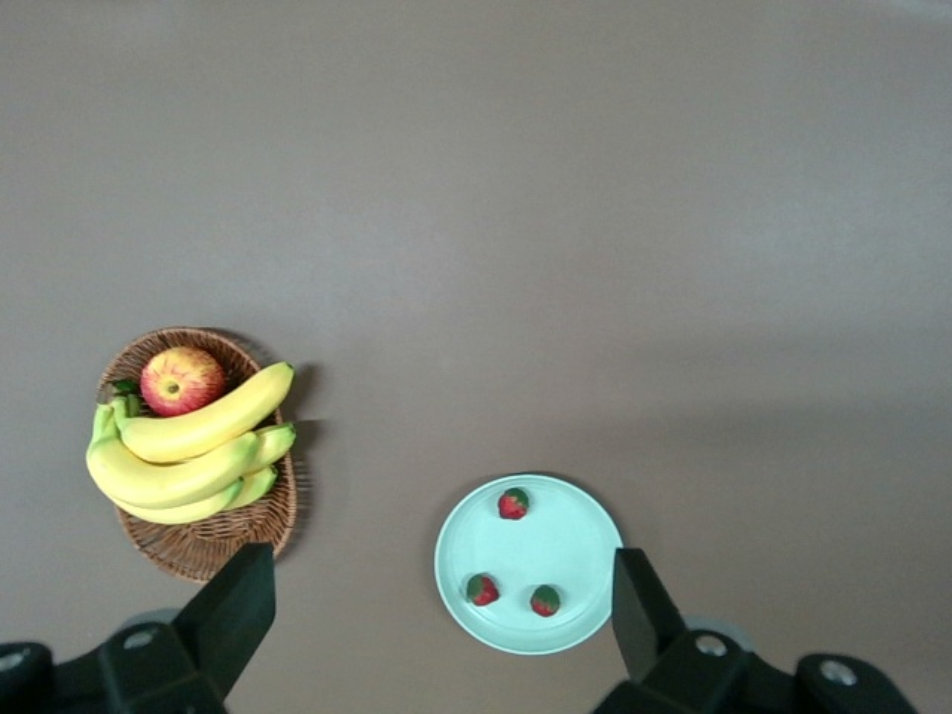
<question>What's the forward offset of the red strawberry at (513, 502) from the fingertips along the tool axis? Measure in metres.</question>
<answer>approx. 0.425 meters</answer>
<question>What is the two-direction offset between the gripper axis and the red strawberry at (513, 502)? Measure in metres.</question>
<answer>right by 0.044 meters and down by 0.119 meters</answer>
